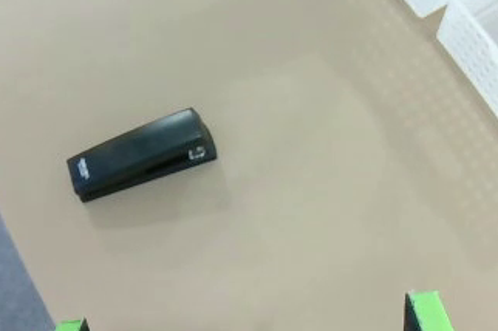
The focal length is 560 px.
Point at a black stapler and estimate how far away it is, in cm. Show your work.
Pixel: (175, 144)
Opposite edges: (71, 177), (209, 131)
Apparent span = √((209 − 71)² + (177 − 131)²) = 145 px
Actual span ≈ 11.5 cm
Depth = focal length × actual span / apparent span = 560 × 11.5 / 145 = 44.4 cm
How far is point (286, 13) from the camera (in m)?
0.512
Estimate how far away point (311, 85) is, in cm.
48.9
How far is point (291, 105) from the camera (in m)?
0.483
